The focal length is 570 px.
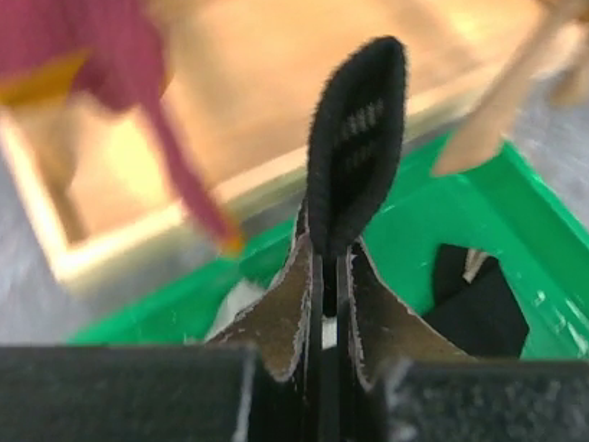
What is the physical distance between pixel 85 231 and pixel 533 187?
358 mm

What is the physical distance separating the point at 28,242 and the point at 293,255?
39.9cm

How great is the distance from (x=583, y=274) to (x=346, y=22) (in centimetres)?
33.7

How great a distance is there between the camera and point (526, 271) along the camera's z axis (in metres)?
0.466

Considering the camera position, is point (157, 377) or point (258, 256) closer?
point (157, 377)

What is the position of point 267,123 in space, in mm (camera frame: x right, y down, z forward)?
(-24, -90, 514)

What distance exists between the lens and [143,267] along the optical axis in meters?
0.449

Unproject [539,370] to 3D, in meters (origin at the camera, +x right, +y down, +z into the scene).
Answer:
(0.014, 0.009, 0.033)

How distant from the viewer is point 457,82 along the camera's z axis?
49.0 centimetres

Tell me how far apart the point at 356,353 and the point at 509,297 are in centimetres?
39.7

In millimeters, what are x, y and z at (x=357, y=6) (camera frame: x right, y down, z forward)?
(68, -229, 583)

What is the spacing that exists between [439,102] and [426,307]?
177 millimetres

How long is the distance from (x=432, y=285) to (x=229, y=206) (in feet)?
0.574

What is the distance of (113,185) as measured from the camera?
0.481 m

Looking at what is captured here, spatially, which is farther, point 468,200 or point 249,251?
point 468,200

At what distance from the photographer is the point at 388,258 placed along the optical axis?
46.9 centimetres

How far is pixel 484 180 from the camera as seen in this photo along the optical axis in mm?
483

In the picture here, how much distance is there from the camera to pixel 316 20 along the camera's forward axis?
22.50 inches

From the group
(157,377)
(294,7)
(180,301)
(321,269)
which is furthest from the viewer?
(294,7)

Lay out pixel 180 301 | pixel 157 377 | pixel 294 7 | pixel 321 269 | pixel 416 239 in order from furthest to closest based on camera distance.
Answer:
pixel 294 7, pixel 416 239, pixel 180 301, pixel 321 269, pixel 157 377

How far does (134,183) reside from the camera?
18.99 inches

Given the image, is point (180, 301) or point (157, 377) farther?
point (180, 301)

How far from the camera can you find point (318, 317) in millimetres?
94
